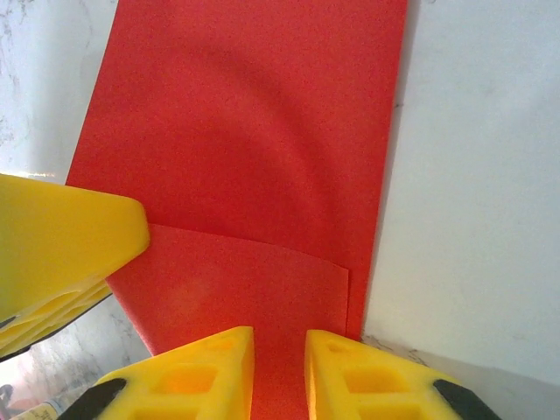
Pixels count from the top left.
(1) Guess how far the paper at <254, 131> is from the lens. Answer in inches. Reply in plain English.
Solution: It's roughly 3.8 inches from the lens.
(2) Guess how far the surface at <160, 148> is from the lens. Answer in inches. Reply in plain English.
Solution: It's roughly 4.7 inches from the lens.
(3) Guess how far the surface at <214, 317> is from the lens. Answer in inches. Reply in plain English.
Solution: It's roughly 4.1 inches from the lens.
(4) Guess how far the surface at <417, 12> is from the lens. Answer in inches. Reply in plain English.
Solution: It's roughly 2.7 inches from the lens.
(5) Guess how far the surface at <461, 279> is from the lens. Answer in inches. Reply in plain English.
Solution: It's roughly 2.7 inches from the lens.
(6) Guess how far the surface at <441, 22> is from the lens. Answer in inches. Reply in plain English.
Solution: It's roughly 2.6 inches from the lens.
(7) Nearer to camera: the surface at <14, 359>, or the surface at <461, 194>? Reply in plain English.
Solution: It's the surface at <461, 194>.
